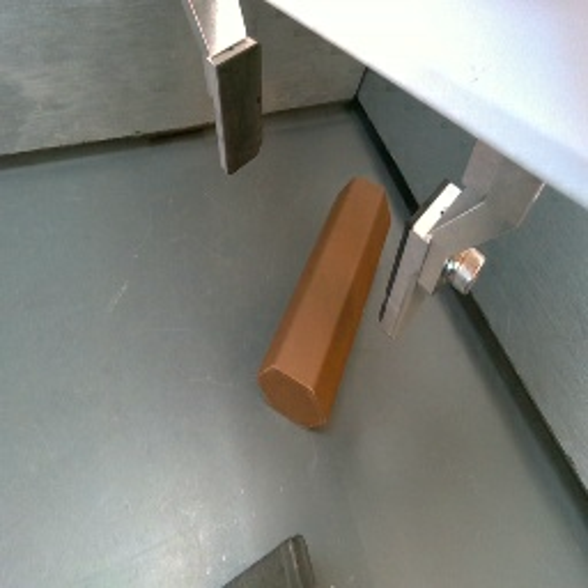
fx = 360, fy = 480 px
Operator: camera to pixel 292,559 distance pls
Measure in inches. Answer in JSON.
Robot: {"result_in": 4.1}
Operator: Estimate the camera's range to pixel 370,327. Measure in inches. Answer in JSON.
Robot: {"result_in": 7.4}
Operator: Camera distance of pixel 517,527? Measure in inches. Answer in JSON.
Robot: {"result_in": 5.8}
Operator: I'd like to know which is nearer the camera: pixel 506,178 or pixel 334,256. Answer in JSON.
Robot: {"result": "pixel 506,178"}
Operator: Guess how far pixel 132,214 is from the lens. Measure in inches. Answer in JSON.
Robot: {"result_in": 8.4}
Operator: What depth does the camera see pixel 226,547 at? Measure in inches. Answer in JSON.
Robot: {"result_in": 5.4}
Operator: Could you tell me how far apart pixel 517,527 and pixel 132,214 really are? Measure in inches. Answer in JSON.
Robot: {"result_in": 8.9}
